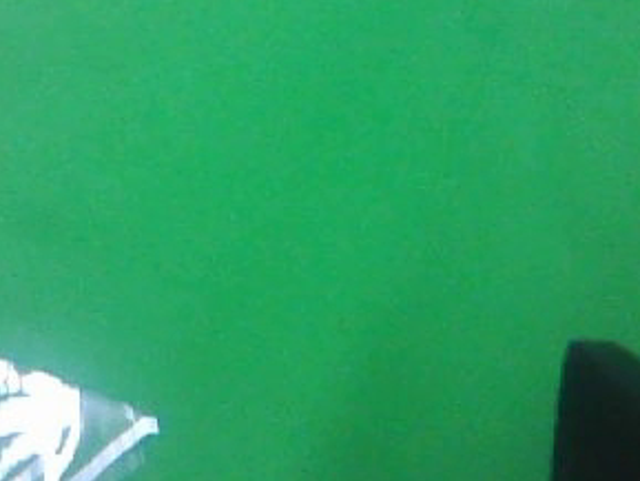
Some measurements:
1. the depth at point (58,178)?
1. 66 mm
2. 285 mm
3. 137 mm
2
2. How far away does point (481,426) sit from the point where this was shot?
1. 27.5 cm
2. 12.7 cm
1
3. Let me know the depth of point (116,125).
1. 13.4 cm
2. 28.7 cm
2
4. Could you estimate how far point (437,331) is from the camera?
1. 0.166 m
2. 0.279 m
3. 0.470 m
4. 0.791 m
2
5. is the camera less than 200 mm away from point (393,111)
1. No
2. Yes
1
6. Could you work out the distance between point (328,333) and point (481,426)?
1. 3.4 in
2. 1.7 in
2
